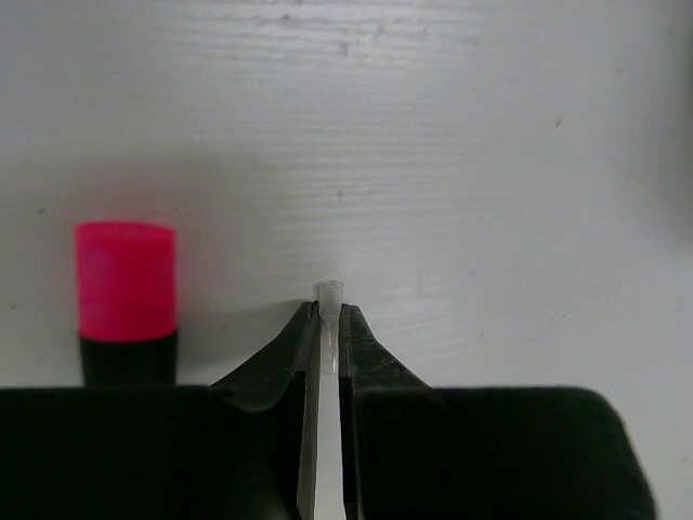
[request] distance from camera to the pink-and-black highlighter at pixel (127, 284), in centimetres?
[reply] Around 11.7 cm
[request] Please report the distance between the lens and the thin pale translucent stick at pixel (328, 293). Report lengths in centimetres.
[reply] Around 15.0 cm
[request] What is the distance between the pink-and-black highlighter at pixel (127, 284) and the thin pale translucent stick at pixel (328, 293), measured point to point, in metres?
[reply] Around 0.064 m
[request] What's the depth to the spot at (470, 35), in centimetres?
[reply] Around 13.7 cm
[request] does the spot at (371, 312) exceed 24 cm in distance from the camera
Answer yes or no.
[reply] No
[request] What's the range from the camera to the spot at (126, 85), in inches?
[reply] Around 4.5 in
